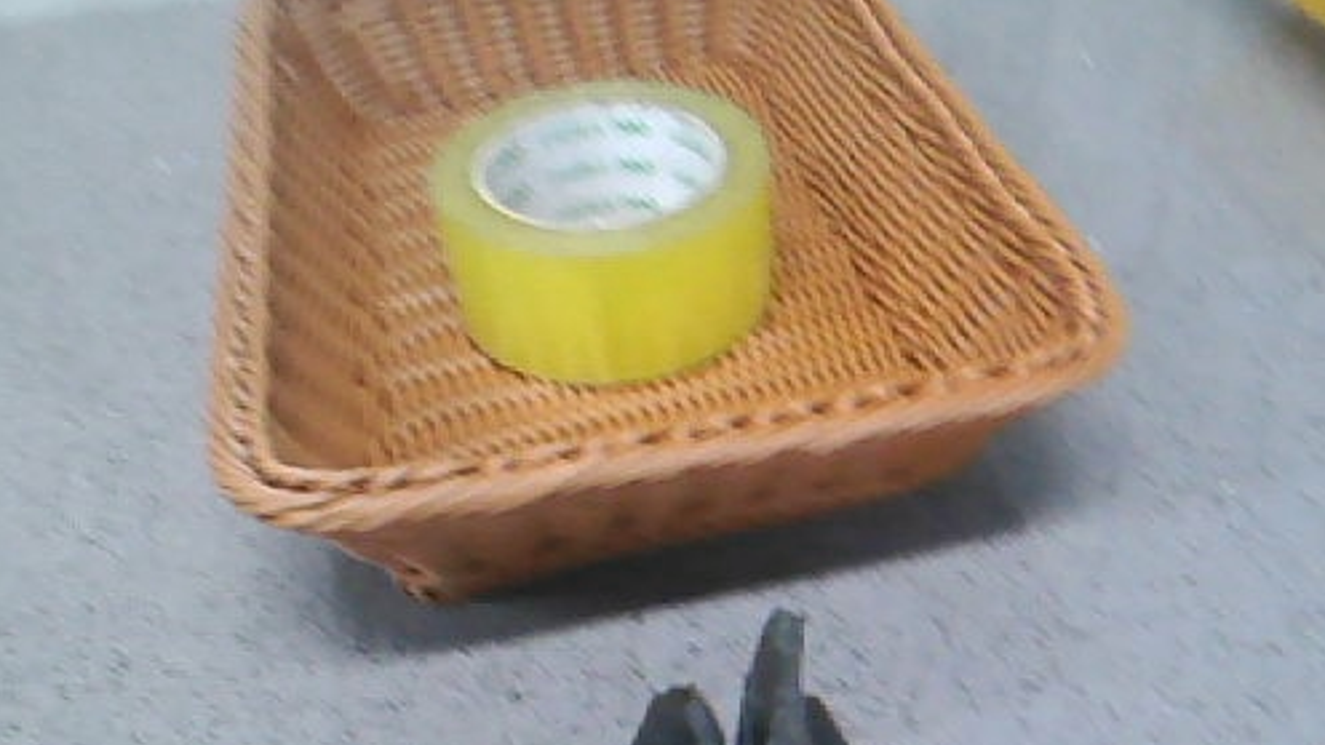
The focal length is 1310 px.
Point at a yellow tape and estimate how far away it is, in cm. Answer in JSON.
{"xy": [602, 204], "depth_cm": 48.2}
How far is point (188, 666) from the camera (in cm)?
36.0
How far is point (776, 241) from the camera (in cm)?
48.1
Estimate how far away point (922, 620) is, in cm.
36.0
